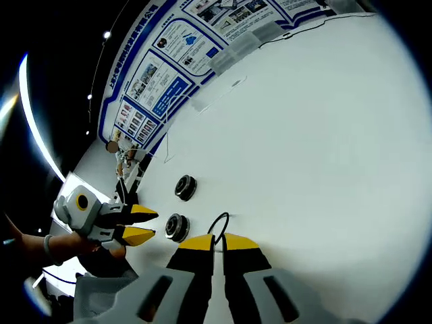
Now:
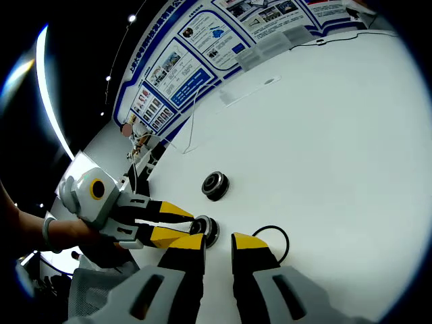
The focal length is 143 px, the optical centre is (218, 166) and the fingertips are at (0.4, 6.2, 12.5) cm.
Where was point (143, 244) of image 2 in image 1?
[120, 243]
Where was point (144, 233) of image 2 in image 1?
[119, 233]
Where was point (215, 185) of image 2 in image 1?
[184, 186]
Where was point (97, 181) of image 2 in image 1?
[81, 195]
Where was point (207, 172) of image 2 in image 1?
[180, 177]
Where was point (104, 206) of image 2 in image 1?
[90, 216]
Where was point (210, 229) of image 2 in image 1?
[180, 224]
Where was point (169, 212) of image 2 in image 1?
[137, 212]
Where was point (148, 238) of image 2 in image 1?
[121, 237]
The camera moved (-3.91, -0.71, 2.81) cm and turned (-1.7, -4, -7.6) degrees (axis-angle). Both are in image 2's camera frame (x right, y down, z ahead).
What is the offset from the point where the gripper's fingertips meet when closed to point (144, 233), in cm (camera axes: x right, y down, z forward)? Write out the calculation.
In image 1: (119, 233)
Lens distortion: too large to triangulate
Estimated depth ≈ 14.1 cm
Right of the camera ≈ -8.8 cm
Down from the camera ≈ 7.9 cm
Offset = (right, down, depth) - fingertips = (-8.8, 7.9, 14.1) - (0.4, 6.2, 12.5) = (-9.2, 1.7, 1.6) cm
Between the fingers? no
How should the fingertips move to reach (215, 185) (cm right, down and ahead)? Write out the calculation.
In image 1: (184, 186)
Lens distortion: small
Corrected for the turn = (184, 186) rotated by (1.7, 4, 7.6) degrees = (192, 178)
Parallax in x = 192 - 215 = -23 px
Pixels from centre = 192 - 218 = -26 px
Depth = (focal length * move right - pixels from centre * move ahead) / parallax = (143 * (-3.91) - (-26) * 2.81) / (-23) = (-559.13 - (-73.06)) / (-23) = -486.07 / (-23) = 21.1 cm
Right of the camera = (x - centre x) * depth / focal length = (215 - 218) * 21.1 / 143 = -0.4 cm
Down from the camera = (y - centre y) * depth / focal length = (185 - 166) * 21.1 / 143 = 2.8 cm
Offset = (right, down, depth) - fingertips = (-0.4, 2.8, 21.1) - (0.4, 6.2, 12.5) = (-0.8, -3.4, 8.6) cm
Between the fingers? no
